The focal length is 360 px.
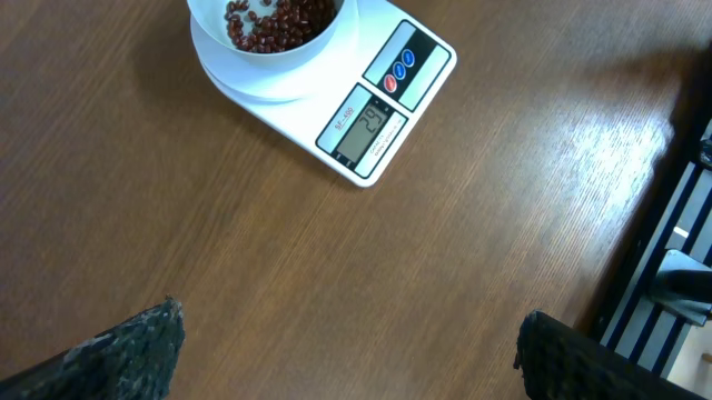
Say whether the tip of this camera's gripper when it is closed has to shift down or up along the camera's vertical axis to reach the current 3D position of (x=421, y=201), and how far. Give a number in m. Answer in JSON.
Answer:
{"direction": "up", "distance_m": 0.033}

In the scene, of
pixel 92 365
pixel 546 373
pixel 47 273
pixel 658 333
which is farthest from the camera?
pixel 47 273

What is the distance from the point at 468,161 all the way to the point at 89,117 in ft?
1.169

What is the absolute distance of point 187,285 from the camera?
31.7 centimetres

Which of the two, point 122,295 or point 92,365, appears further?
point 122,295

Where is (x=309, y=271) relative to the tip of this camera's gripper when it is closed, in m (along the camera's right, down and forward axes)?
(-0.040, 0.029, 0.224)

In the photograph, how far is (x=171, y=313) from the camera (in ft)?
0.296

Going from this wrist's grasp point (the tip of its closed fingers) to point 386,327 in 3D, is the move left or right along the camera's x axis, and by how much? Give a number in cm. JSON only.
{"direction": "right", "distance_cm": 2.7}

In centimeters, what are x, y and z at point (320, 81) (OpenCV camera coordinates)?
(-3.0, -10.1, 30.4)

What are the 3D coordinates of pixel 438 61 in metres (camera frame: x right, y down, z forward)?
(0.074, -0.126, 0.325)

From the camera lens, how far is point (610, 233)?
0.324 meters

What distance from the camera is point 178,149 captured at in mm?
332

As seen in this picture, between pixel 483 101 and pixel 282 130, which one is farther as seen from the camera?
pixel 483 101

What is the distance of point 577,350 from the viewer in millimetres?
75

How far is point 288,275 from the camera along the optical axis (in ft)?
1.044

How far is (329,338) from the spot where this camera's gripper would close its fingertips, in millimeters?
234

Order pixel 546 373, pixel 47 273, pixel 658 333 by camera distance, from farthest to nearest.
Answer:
1. pixel 47 273
2. pixel 658 333
3. pixel 546 373

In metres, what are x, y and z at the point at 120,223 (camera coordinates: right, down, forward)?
(-0.213, 0.021, 0.323)

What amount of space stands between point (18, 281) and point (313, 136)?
0.958ft

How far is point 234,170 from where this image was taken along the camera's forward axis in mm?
329

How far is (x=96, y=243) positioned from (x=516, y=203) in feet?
1.249

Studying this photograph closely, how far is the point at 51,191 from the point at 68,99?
8.8 centimetres

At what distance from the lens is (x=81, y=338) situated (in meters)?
0.311

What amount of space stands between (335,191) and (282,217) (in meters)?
0.053

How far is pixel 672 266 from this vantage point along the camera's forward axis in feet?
0.973

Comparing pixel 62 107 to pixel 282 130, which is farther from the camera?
pixel 62 107

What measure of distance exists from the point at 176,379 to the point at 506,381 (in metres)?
0.284
